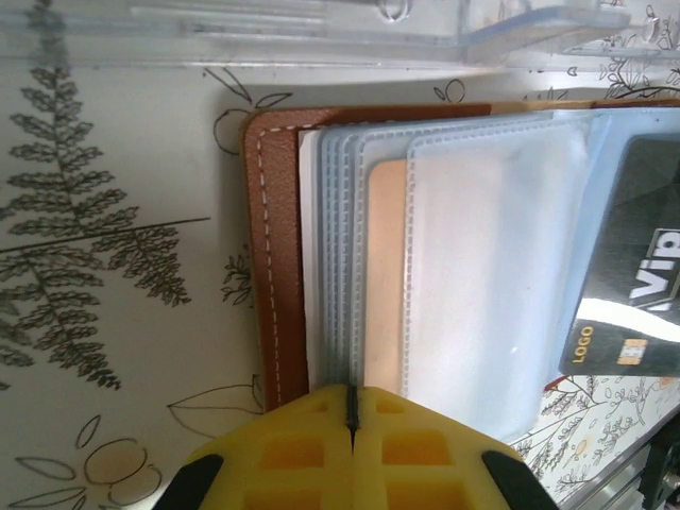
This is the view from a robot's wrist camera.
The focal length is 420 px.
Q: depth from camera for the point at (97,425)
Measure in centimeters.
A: 7.5
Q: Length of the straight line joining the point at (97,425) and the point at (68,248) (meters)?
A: 0.034
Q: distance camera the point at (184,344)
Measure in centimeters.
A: 7.9
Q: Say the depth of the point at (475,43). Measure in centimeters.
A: 9.3
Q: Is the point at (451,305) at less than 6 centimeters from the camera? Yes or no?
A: No
